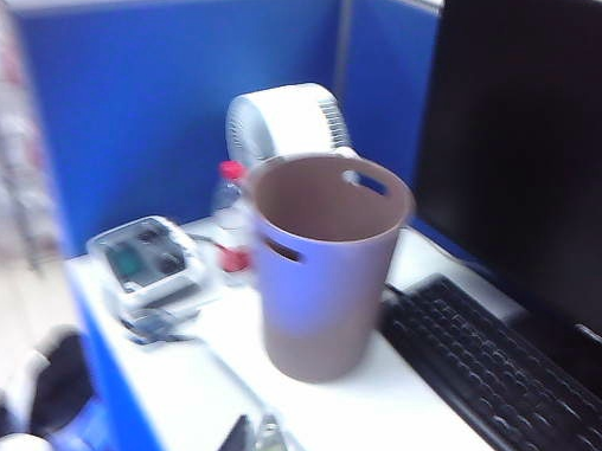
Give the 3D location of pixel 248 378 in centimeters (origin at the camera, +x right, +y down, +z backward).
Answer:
(-7.2, 20.9, -74.3)

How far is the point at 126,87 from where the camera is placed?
878mm

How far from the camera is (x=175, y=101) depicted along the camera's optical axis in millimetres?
944

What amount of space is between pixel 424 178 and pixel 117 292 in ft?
1.69

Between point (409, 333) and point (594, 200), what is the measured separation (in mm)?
322

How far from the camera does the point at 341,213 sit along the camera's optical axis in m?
0.77

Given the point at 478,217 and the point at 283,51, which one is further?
the point at 283,51

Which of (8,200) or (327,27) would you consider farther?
(8,200)

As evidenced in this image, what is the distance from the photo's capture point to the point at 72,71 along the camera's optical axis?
2.685 feet

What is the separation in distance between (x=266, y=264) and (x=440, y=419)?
1.011ft

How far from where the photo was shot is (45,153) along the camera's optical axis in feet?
2.82

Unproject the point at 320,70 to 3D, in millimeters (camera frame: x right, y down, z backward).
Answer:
(40, -319, -1100)

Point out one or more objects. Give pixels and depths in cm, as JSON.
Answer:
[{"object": "small white fan", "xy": [283, 122], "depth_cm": 87.9}, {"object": "screen", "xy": [147, 257], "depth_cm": 93.2}, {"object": "red cap", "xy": [231, 171], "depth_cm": 84.9}, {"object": "pink trash can", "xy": [330, 269], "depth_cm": 59.3}]

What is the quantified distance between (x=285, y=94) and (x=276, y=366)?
18.00 inches

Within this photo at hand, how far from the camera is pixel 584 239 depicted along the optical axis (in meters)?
0.61

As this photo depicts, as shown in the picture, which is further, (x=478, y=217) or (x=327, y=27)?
(x=327, y=27)

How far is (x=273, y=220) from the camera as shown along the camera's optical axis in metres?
0.73

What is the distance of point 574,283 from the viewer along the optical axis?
0.64 m
